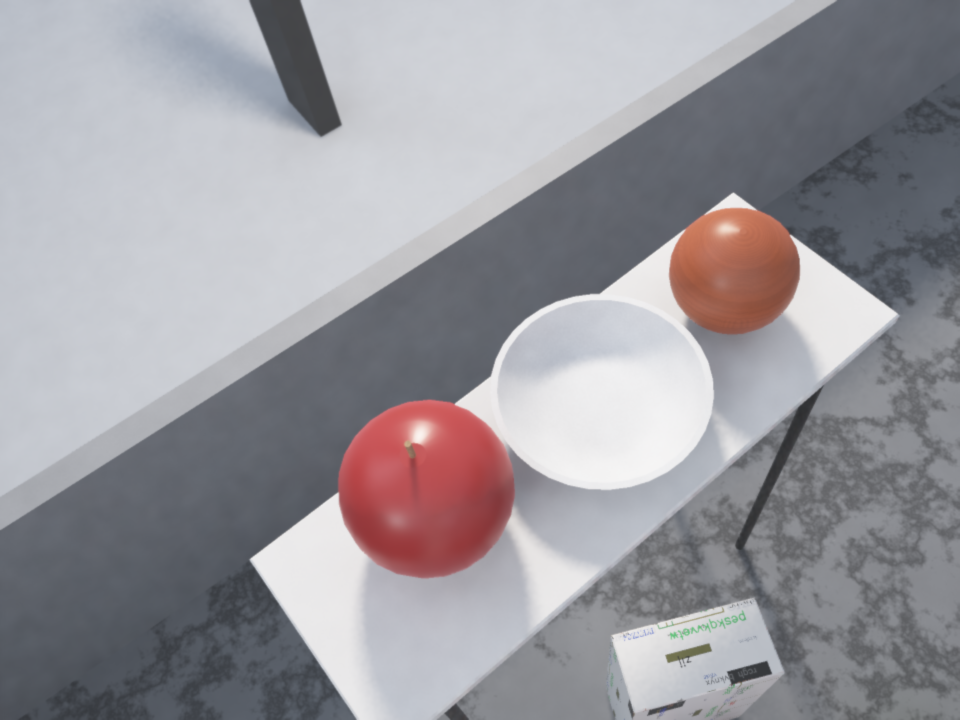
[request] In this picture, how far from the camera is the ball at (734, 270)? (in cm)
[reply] 36.1
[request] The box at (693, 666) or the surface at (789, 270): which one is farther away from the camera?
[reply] box at (693, 666)
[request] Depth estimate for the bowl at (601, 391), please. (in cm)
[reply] 39.3
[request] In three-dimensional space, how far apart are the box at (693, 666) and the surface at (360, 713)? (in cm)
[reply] 20.8
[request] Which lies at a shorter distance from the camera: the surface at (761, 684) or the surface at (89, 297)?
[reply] surface at (761, 684)
